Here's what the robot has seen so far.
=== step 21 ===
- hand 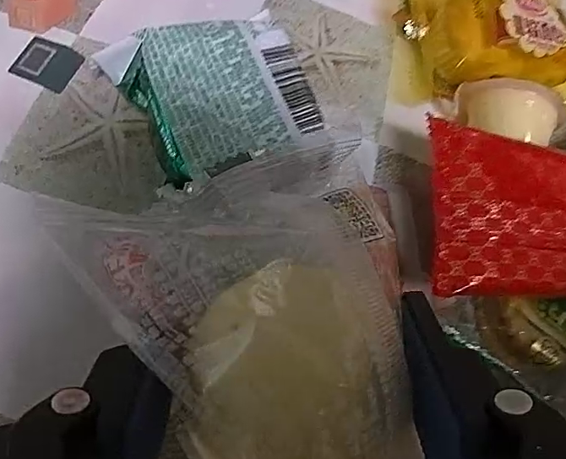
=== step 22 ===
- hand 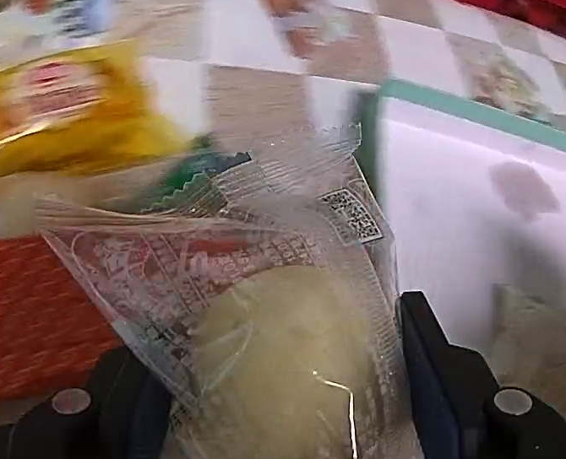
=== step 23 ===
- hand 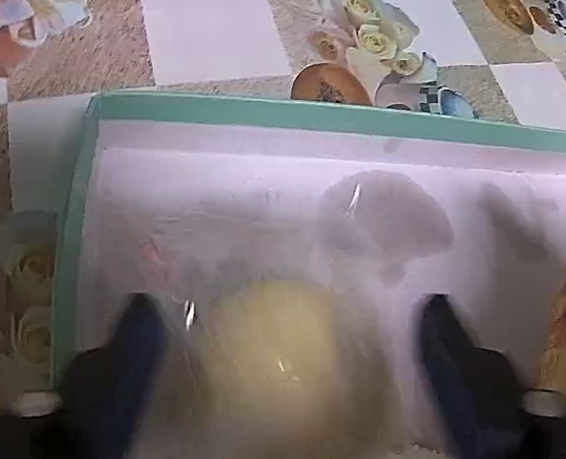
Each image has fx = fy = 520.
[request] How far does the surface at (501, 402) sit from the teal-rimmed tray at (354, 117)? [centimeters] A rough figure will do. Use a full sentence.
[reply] The teal-rimmed tray at (354, 117) and the surface at (501, 402) sit about 13cm from each other.
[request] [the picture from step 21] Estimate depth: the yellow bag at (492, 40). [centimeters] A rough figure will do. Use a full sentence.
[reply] Judging by eye, the yellow bag at (492, 40) is 18cm from the camera.
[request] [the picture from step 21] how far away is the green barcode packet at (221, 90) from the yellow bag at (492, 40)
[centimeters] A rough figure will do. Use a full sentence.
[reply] From the yellow bag at (492, 40) to the green barcode packet at (221, 90) it is 11cm.
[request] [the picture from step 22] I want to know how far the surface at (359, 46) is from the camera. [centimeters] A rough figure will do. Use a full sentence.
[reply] From where the picture was taken, the surface at (359, 46) is about 33cm away.
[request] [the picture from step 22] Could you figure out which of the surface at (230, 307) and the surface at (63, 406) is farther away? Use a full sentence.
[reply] Of the surface at (230, 307) and the surface at (63, 406), the one with the larger depth is the surface at (230, 307).
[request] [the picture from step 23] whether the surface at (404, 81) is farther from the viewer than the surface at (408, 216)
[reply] yes
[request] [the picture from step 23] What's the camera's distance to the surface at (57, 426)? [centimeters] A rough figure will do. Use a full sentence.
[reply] The camera is separated from the surface at (57, 426) by 7cm.
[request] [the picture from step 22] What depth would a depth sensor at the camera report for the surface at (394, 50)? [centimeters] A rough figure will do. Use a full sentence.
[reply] The surface at (394, 50) has a depth from the camera of 34cm.
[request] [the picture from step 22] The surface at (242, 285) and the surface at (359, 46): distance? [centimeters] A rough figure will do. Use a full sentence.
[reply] The estimated distance from the surface at (359, 46) to the surface at (242, 285) is 26cm.
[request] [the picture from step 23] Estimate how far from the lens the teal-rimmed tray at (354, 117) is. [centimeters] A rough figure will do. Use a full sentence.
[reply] The camera is separated from the teal-rimmed tray at (354, 117) by 19cm.
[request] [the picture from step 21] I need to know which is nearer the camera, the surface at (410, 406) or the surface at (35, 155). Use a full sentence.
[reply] Of the surface at (410, 406) and the surface at (35, 155), nearest the camera position is the surface at (410, 406).
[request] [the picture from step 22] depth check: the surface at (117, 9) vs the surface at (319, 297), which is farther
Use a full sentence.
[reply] Comparing the surface at (319, 297) and the surface at (117, 9), the more distant object is the surface at (117, 9).
